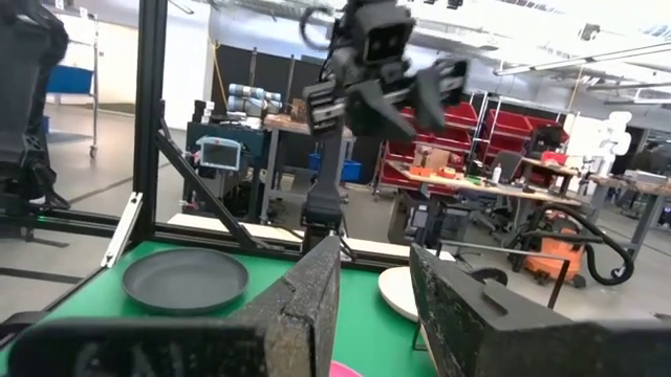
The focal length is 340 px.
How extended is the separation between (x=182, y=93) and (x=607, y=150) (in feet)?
14.430

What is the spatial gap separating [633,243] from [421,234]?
6.801 ft

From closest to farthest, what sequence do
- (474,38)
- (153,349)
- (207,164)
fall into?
(153,349), (207,164), (474,38)

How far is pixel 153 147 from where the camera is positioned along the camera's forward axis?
63.6 cm

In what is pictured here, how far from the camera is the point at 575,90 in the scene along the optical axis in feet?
15.109

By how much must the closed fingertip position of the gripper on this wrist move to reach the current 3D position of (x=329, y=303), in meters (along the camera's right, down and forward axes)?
(-0.012, 0.008, -0.030)

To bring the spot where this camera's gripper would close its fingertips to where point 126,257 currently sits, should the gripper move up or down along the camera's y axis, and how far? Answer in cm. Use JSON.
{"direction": "down", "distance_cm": 10.3}

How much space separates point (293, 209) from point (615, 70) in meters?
4.648

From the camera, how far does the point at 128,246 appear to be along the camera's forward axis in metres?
0.642

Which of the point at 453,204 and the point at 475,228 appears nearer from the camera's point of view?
the point at 453,204

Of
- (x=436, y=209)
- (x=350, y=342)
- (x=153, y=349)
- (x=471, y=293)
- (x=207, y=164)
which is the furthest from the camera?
(x=436, y=209)

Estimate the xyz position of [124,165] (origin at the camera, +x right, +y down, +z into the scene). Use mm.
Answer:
(-2316, -265, 3665)

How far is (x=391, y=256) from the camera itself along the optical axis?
79.0 cm

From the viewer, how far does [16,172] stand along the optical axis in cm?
62.9

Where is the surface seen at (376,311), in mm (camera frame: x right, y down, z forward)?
(70, 211, 589)

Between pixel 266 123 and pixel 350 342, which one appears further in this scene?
pixel 266 123

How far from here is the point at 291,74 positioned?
358.5 centimetres

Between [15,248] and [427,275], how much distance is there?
275.5 centimetres

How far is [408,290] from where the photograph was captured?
26.21 inches

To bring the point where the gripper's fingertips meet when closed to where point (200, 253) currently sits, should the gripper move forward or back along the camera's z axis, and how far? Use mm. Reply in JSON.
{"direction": "forward", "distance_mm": 515}

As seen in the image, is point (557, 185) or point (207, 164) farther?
point (557, 185)

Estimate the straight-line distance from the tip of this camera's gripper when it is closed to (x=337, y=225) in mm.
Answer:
624

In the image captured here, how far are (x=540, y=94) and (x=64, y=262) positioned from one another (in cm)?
553.4

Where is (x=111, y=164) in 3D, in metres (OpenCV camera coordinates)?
(-2.428, -0.274, 3.625)

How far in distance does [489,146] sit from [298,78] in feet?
7.362

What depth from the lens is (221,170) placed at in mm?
2583

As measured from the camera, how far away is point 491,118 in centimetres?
394.0
